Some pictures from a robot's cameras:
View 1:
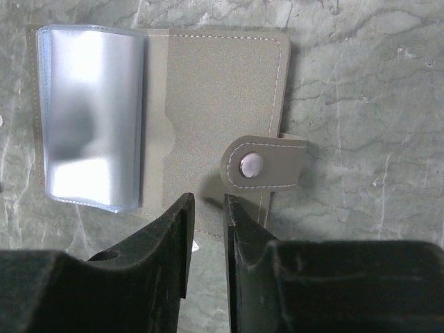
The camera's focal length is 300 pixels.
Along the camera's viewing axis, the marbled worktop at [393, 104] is twelve centimetres out.
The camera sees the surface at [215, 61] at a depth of fourteen centimetres.
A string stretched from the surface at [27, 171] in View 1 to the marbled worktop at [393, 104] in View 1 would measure twenty-three centimetres.
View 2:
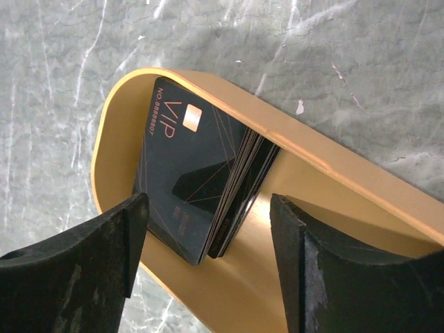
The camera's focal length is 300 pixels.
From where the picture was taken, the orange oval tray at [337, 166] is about ten centimetres away.
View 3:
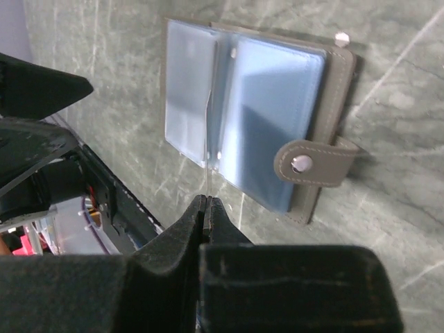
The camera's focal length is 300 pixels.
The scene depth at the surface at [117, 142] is thirty-seven centimetres.
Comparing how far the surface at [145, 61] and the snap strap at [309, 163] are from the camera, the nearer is the snap strap at [309, 163].
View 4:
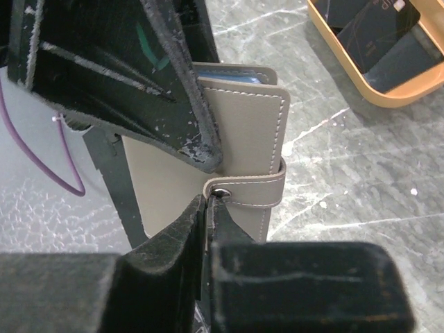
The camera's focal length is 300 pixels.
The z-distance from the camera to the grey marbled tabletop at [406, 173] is thirty-three centimetres.
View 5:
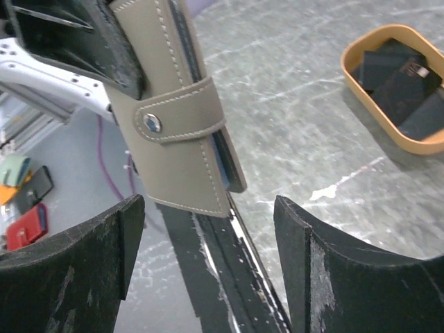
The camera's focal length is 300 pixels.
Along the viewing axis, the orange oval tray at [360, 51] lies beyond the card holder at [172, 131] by thirty-one centimetres.
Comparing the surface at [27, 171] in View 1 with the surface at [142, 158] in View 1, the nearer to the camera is the surface at [142, 158] in View 1.
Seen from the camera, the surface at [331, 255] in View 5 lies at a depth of eight centimetres.
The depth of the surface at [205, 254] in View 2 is sixteen centimetres.
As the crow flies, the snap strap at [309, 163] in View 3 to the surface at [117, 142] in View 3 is thirty centimetres.
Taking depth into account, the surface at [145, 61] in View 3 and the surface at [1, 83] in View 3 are eleven centimetres apart.
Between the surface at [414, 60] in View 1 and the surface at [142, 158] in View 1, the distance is fourteen centimetres.
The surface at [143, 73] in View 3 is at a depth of twenty-eight centimetres.
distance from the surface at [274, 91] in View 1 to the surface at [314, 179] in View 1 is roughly four centimetres
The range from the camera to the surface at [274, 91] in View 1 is thirteen centimetres.
